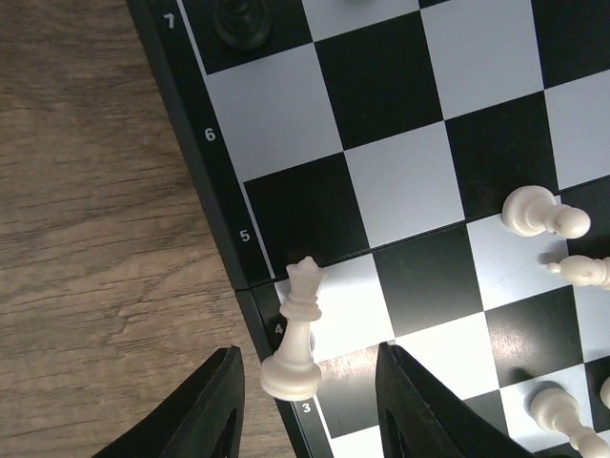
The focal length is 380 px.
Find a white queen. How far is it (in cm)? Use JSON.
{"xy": [298, 330], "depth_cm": 11.3}
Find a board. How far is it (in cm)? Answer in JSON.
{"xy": [204, 152], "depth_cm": 11.0}
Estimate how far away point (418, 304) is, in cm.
12.4
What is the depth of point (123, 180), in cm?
12.6
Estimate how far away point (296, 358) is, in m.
0.113
